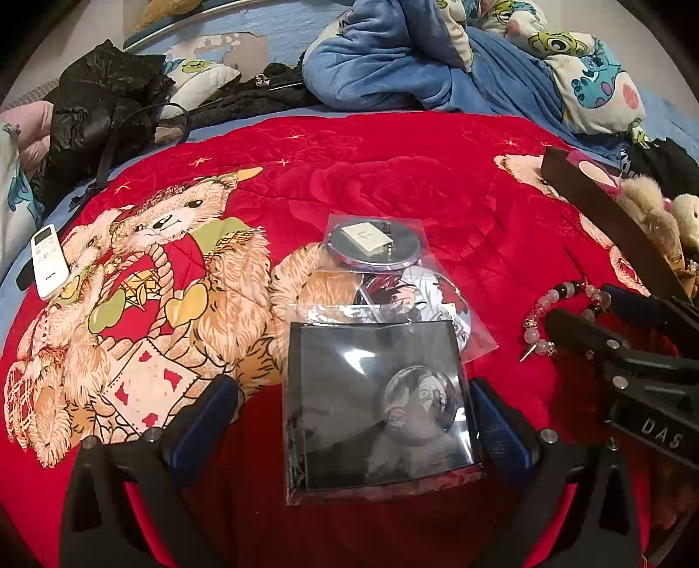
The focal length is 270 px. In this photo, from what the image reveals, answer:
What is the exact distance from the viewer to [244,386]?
0.10 metres

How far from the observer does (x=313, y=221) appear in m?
0.17

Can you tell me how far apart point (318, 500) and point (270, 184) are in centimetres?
23.3

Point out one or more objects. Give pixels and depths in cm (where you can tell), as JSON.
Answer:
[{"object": "red teddy-bear blanket", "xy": [371, 175], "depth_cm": 22.1}, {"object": "white remote", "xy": [48, 262]}, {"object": "blue blanket", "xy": [415, 57]}, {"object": "clear sleeve", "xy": [380, 406]}, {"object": "black jacket", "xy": [105, 101]}]

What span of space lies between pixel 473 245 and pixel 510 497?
0.14 meters

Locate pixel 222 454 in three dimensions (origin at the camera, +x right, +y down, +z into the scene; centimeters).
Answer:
(-4.8, 5.7, 7.9)

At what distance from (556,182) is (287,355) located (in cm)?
32.6

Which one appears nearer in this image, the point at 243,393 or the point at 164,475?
the point at 164,475

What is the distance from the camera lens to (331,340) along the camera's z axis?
102mm

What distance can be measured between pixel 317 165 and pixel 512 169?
22.6 cm

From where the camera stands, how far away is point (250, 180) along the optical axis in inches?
8.99

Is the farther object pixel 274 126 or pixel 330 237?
pixel 274 126

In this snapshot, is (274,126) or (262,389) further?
(274,126)

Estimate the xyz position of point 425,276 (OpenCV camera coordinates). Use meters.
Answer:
(0.038, -0.012, 0.133)

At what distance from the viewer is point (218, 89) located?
24.30 inches

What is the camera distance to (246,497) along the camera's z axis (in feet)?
0.23

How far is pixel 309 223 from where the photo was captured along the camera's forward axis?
165 millimetres

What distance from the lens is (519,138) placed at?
33.8 centimetres
